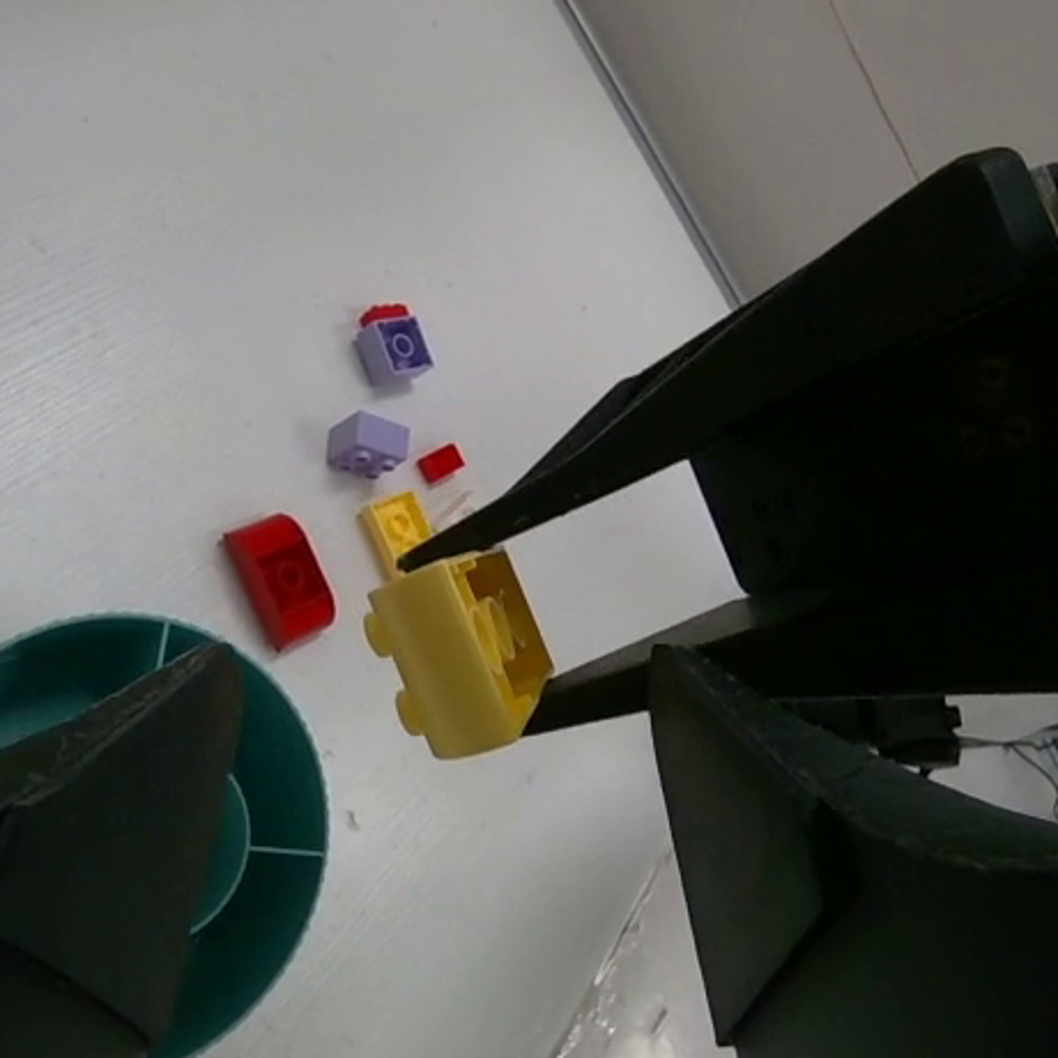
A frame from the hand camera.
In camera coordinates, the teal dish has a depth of 34.1 cm.
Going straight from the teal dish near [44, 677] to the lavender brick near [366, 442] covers 19.5 cm.
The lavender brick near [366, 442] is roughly 4.2 cm across.
